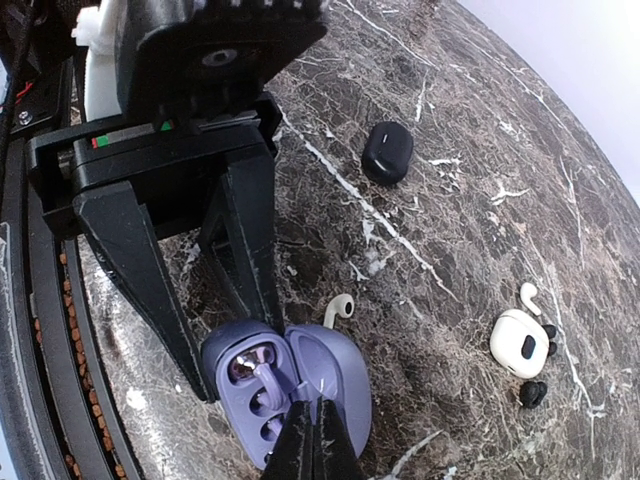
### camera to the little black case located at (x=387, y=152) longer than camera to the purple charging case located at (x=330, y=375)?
yes

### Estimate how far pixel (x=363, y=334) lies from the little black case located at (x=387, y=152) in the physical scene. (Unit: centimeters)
I get 14.1 centimeters.

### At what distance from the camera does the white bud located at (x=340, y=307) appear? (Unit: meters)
Close to 0.206 meters.

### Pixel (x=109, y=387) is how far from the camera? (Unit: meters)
That's 0.169 meters.

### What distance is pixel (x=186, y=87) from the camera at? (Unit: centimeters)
Around 6.3 centimeters.

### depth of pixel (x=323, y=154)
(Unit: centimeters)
Maybe 27.7 centimeters.

